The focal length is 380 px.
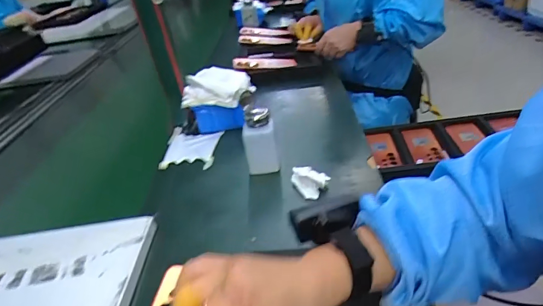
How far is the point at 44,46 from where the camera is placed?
1.537 metres

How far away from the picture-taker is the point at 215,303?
282 mm

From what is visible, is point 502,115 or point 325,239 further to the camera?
point 502,115

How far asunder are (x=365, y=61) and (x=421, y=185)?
92.6 cm

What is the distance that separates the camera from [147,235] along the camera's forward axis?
1.760 ft

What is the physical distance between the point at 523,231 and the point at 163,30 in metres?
0.670

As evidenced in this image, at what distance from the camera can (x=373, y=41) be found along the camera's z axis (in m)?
1.048

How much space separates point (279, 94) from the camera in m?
0.954

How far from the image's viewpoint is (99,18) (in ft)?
7.394

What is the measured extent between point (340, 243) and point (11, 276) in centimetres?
43.7

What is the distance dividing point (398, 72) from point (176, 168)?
2.904 ft

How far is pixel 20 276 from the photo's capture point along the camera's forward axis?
512 millimetres

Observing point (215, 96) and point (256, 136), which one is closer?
point (256, 136)

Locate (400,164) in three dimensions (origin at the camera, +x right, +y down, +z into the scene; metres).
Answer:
(0.318, 0.028, 0.914)

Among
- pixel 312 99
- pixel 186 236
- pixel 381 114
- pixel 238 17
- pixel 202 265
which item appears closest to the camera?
pixel 202 265

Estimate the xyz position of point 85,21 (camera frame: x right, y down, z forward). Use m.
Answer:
(-1.005, -0.714, 2.264)

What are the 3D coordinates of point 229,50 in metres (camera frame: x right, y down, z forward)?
(-0.129, -0.324, 1.261)

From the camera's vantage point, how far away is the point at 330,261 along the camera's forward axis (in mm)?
316

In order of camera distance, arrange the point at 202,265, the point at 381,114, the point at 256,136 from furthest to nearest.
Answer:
the point at 381,114 → the point at 256,136 → the point at 202,265

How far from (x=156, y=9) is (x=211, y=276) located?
1.817ft

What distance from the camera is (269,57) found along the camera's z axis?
1.153 metres

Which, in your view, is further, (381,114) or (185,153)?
(381,114)

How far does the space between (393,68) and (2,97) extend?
130.1cm
